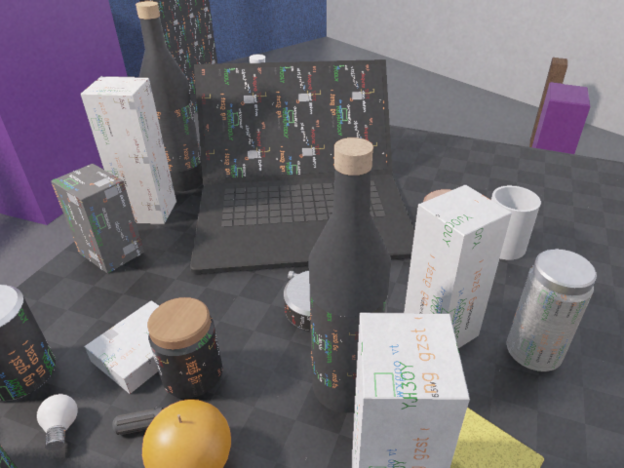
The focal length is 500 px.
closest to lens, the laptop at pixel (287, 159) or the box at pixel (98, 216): The box
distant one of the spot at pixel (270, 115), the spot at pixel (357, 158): The spot at pixel (270, 115)
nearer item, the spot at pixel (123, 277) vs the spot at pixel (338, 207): The spot at pixel (338, 207)
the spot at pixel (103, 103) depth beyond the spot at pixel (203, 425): 0.246 m
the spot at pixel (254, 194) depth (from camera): 0.867 m
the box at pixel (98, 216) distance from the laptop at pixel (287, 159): 0.342 m
